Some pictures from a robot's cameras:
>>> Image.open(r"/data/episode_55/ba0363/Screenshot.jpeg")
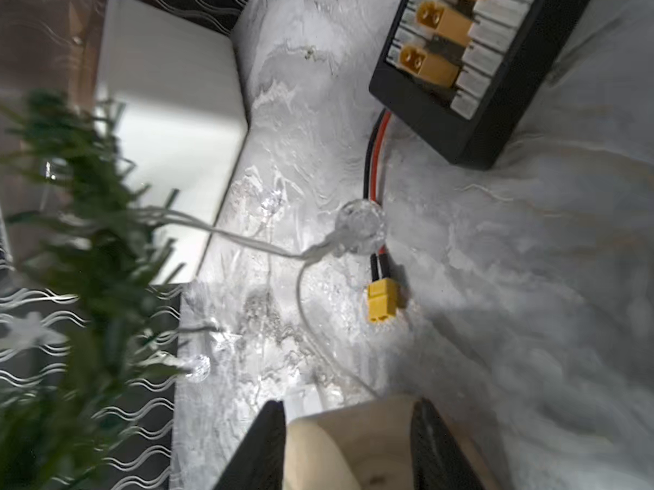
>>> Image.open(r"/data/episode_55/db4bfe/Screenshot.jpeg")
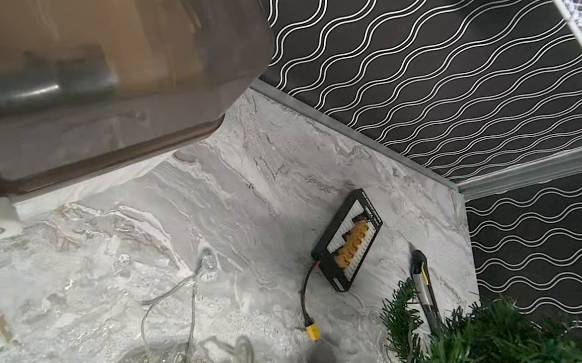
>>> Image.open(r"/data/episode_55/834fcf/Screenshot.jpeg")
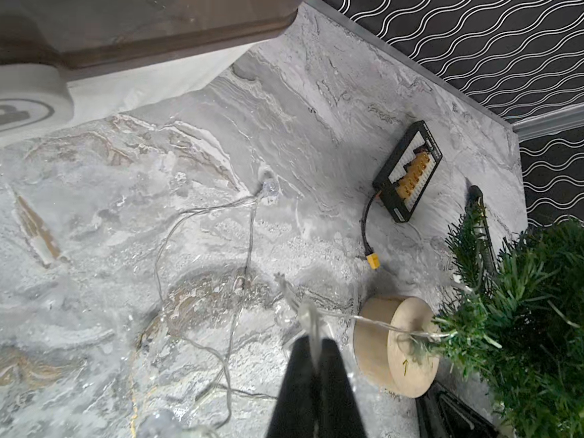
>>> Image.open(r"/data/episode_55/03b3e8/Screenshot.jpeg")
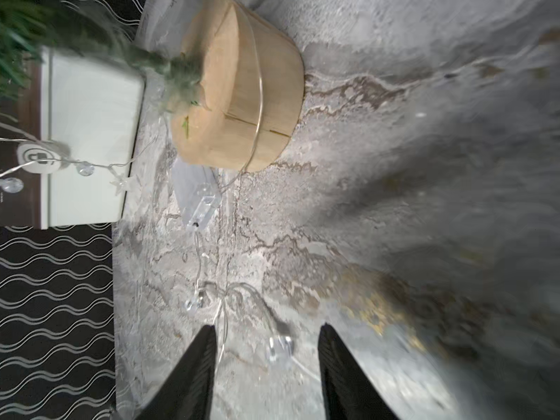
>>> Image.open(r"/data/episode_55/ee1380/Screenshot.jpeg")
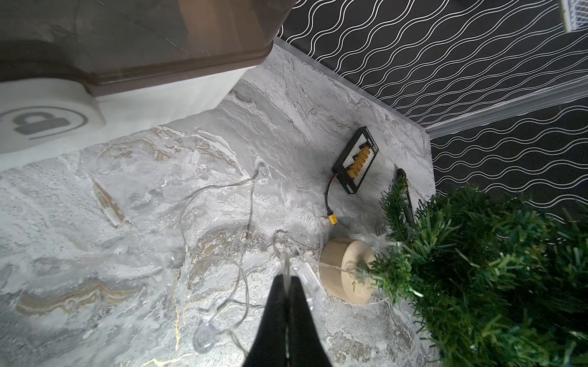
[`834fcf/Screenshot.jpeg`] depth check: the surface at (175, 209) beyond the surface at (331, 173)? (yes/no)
no
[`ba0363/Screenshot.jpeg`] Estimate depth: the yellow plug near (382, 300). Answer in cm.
Looks like 16.6 centimeters.
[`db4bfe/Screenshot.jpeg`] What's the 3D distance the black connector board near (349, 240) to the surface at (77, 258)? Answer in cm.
roughly 34.1 centimeters
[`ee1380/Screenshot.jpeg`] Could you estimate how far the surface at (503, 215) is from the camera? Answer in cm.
Close to 19.5 centimeters.
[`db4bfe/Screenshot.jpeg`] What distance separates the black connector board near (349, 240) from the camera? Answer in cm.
The black connector board near (349, 240) sits about 48.5 centimeters away.
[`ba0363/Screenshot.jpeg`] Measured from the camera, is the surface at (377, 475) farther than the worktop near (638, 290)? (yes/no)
yes
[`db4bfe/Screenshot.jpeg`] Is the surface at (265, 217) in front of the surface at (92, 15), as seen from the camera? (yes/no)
no
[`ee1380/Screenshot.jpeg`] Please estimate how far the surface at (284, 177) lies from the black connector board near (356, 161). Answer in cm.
Estimated: 17.5 centimeters.
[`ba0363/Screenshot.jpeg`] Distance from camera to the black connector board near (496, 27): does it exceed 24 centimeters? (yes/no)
no
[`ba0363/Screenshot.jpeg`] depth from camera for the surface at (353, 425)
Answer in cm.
Somewhere near 12.9 centimeters.
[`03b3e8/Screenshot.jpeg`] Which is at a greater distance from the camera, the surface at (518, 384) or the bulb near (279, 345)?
Probably the bulb near (279, 345).
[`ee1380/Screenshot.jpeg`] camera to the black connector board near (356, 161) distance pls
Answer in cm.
43.2 centimeters or so.
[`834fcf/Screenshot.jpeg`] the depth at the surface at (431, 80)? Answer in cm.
56.2 centimeters.
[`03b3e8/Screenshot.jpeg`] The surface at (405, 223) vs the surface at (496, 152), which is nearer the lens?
That would be the surface at (496, 152).
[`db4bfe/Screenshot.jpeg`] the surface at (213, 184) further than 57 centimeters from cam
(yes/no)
no
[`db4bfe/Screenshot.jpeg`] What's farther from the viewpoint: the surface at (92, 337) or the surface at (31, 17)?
The surface at (92, 337) sits farther back.
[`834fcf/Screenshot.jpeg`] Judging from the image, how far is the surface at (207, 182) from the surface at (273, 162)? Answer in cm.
Straight line: 7.4 centimeters.
